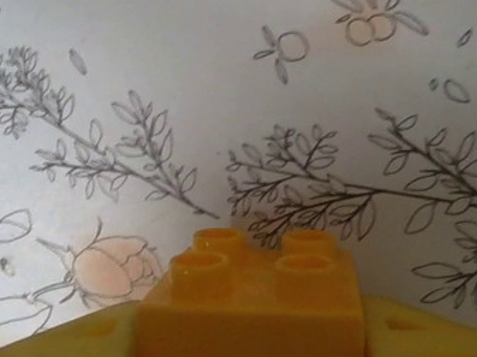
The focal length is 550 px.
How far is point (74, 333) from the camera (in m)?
0.078
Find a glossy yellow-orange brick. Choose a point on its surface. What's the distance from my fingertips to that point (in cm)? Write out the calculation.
Where the fingertips would meet: pixel (249, 325), depth ~ 9.3 cm
Glossy yellow-orange brick: pixel (252, 340), depth ~ 7.7 cm
Forward = object depth - fingertip depth = 7.7 - 9.3 = -1.6 cm
Right of the fingertips ~ 0.0 cm
Down from the fingertips ~ -0.4 cm
Straight-line distance = sqrt(forward**2 + right**2 + down**2) = sqrt((-1.6)**2 + 0.0**2 + (-0.4)**2) = 1.6 cm
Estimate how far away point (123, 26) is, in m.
0.111
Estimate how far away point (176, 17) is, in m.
0.109
